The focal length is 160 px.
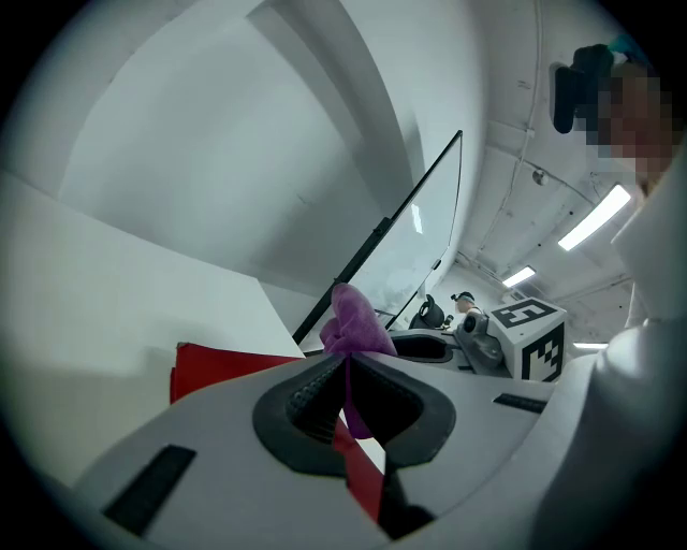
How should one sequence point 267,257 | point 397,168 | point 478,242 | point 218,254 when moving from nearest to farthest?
1. point 218,254
2. point 267,257
3. point 397,168
4. point 478,242

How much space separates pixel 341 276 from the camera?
1.648 ft

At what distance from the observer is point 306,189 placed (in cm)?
56.1

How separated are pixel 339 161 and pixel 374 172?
220mm

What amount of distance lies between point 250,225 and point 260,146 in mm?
256

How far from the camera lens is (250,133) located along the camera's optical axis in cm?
33.5

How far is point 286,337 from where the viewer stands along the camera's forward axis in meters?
0.31

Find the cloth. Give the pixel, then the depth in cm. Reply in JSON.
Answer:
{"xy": [354, 322], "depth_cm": 13.5}

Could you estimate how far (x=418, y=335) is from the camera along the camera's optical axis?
0.543 feet

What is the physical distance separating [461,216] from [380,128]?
218.7 centimetres

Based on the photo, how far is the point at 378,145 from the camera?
0.61 meters

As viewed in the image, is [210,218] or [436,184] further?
[436,184]

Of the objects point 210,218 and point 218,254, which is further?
point 218,254

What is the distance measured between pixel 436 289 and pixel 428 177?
4.76 metres

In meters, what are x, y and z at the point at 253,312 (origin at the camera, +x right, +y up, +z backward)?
(-0.188, -0.080, -0.305)

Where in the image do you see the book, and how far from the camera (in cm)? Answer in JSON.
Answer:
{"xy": [227, 371], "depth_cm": 12.1}

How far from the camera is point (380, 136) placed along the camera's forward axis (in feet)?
1.85

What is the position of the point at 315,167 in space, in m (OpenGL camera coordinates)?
(-0.109, 0.391, -0.527)

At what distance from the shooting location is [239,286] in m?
0.34
